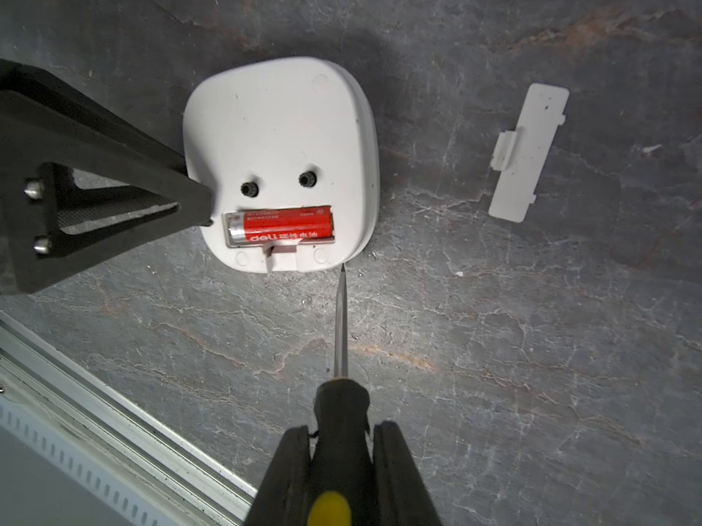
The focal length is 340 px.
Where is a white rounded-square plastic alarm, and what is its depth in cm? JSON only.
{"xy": [278, 119], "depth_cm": 15.0}
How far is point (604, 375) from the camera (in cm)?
18.1
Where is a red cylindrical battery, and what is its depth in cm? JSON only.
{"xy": [255, 227], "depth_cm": 16.5}
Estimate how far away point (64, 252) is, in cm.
13.2
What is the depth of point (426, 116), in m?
0.169
